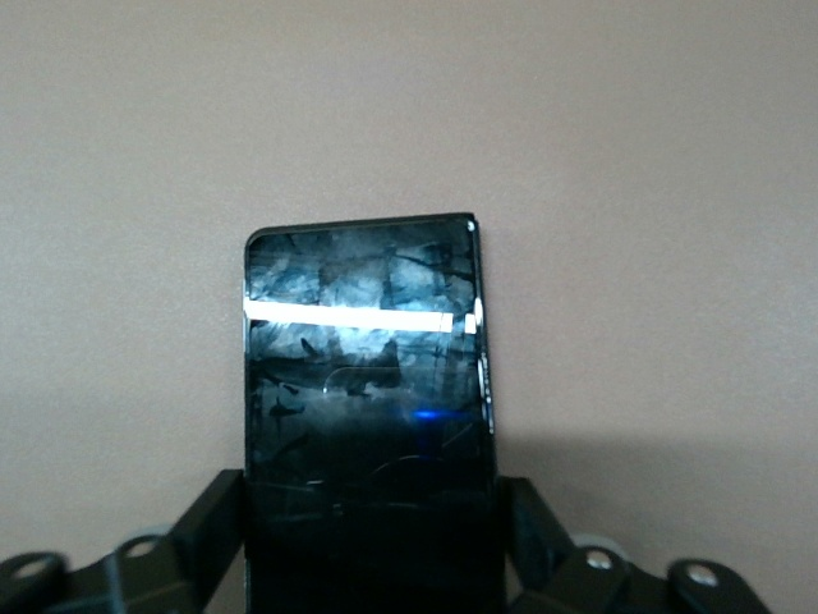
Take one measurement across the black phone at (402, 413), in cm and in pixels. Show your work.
Physical span ≈ 7.0 cm
Edge pixels: (246, 414), (491, 413)
Span in pixels = √((491 − 246)² + (414 − 413)²) = 245 px
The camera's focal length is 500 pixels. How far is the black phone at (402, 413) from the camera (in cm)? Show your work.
Depth = focal length × physical span ÷ span in pixels = 500 × 7.0 ÷ 245 = 14.3 cm
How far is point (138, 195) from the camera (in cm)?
16.7
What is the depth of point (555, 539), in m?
0.114
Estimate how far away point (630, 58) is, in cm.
16.5
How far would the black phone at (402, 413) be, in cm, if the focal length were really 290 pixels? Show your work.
Depth = focal length × physical span ÷ span in pixels = 290 × 7.0 ÷ 245 = 8.3 cm
